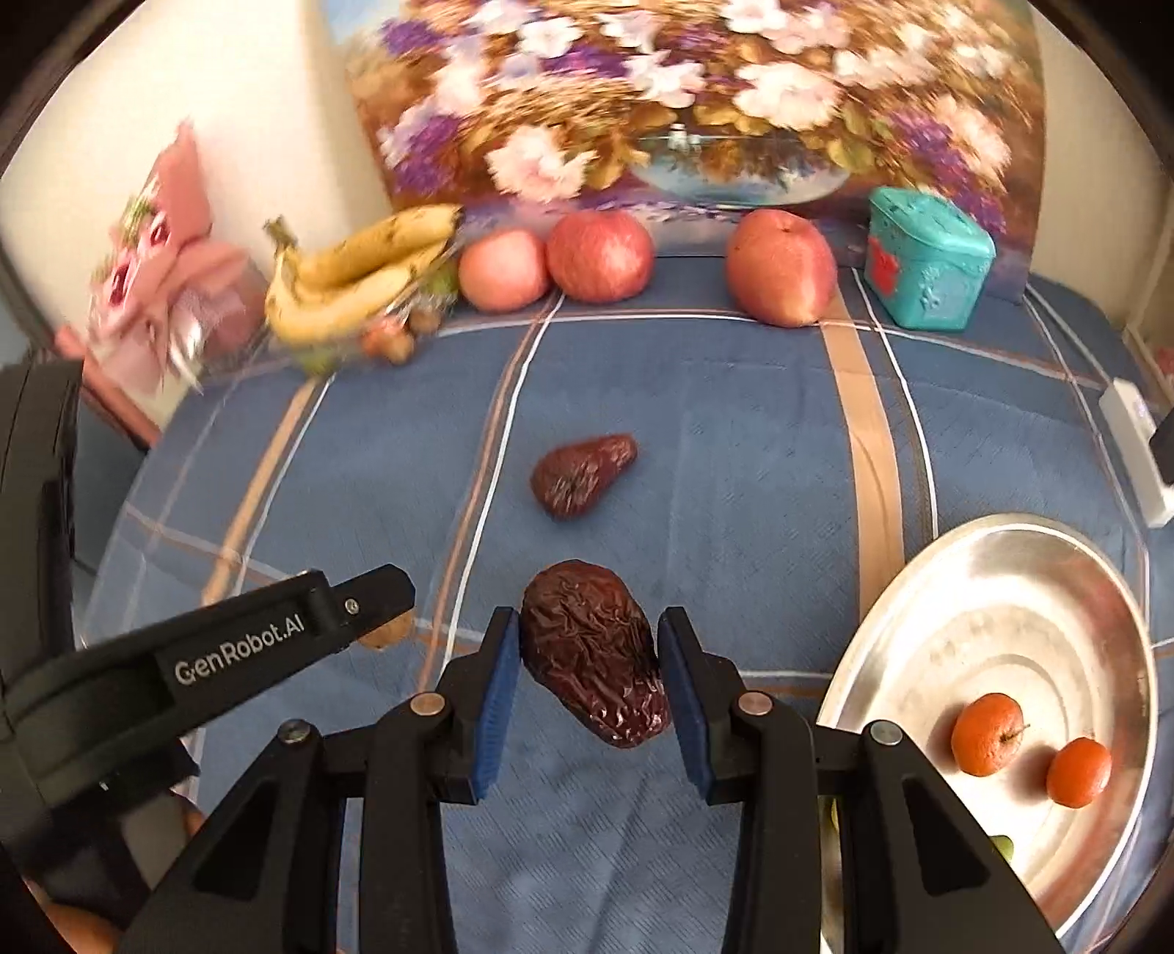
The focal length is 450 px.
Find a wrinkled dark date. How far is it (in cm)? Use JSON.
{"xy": [593, 652], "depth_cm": 11.7}
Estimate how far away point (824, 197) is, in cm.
25.0
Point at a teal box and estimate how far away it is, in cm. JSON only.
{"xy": [926, 257], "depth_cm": 19.0}
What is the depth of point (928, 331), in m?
0.238
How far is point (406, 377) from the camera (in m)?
0.321
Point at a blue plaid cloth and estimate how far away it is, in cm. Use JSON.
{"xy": [734, 456], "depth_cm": 22.0}
